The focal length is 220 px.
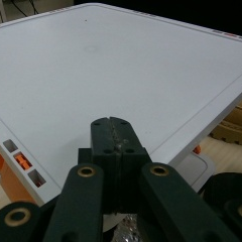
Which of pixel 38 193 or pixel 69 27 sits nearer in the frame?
pixel 38 193

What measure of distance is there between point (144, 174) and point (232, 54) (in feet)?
0.588

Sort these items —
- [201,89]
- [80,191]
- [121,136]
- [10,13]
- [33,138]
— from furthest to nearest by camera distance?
[10,13]
[201,89]
[33,138]
[121,136]
[80,191]

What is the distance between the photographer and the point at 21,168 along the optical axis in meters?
0.099

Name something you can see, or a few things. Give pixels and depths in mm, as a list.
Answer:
- white lid [90, 61]: 190 mm

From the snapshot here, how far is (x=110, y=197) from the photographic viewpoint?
7.8 centimetres

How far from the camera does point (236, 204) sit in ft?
0.203

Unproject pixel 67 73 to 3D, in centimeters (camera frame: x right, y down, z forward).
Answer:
(-4.3, -3.8, 17.2)

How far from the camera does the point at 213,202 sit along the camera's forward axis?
0.883 feet

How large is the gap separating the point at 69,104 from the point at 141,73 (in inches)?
2.58

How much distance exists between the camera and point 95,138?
0.086 metres

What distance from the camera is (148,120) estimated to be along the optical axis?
0.419 ft

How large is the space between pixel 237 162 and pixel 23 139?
0.324m

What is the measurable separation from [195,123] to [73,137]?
0.226 ft

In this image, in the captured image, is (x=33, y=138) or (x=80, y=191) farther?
(x=33, y=138)

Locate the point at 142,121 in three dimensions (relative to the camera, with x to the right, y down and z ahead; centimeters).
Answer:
(1.1, 0.0, 12.2)

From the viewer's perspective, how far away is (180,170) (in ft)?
1.012

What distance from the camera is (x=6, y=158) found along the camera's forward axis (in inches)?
4.34
